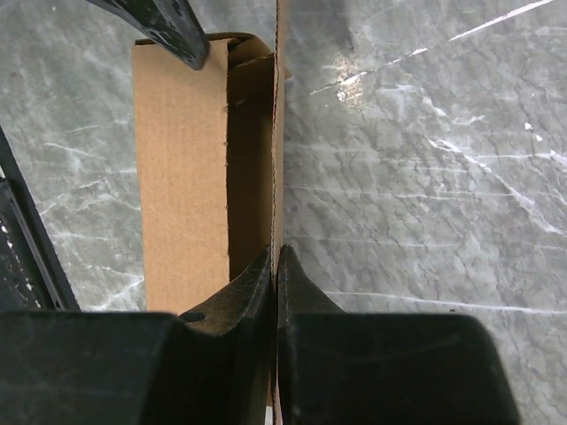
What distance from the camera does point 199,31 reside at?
104mm

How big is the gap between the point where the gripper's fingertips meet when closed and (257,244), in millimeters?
69

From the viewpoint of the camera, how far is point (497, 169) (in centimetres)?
22.9

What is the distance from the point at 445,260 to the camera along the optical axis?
0.243 metres

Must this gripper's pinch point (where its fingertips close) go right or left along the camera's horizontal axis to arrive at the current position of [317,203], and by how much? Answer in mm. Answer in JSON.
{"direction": "right", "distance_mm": 25}

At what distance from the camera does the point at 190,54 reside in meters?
0.108

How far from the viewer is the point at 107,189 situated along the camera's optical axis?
26.7cm

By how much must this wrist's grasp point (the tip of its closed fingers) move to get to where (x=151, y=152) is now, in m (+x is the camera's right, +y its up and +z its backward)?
(-0.055, 0.044, -0.001)

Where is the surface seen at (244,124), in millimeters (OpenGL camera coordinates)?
(-27, 50, -204)

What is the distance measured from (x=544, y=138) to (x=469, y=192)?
57 mm

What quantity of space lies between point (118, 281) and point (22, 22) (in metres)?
0.206

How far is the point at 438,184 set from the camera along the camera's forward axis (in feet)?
0.773

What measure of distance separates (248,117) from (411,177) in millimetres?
117

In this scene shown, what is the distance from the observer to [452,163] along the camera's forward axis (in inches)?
9.14

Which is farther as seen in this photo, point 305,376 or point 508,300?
point 508,300

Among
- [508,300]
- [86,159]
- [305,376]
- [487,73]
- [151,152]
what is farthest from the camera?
[86,159]

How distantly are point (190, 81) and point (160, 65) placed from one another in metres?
0.016

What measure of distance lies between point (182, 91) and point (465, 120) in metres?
0.181

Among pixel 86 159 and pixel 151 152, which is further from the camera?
pixel 86 159

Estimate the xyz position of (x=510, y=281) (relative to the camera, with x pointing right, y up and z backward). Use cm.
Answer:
(15.3, -4.9, -23.9)

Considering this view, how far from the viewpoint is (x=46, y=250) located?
0.286 m

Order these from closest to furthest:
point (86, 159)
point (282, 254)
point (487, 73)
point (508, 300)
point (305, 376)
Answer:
point (305, 376) < point (282, 254) < point (487, 73) < point (508, 300) < point (86, 159)

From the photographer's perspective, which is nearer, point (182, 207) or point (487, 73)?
point (182, 207)

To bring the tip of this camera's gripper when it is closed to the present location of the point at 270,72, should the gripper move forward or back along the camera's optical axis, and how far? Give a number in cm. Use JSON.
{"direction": "forward", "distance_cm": 2.0}

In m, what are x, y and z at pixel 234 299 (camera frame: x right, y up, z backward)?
(-0.014, -0.022, -0.087)

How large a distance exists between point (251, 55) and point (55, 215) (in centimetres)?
22.3

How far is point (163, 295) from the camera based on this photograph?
0.537 feet
